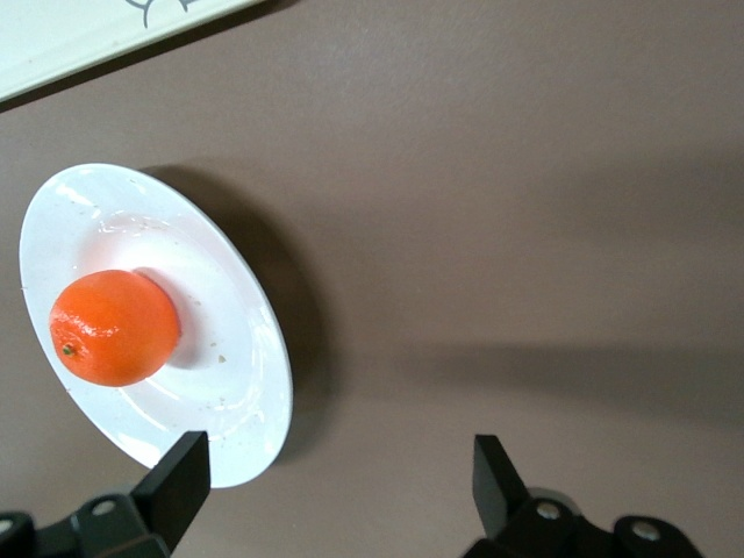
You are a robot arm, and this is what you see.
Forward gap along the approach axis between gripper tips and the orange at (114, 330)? 10.5 cm
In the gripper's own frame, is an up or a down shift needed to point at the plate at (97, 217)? up
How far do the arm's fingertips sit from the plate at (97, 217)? 22.3 cm
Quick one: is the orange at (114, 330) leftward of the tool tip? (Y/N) Y
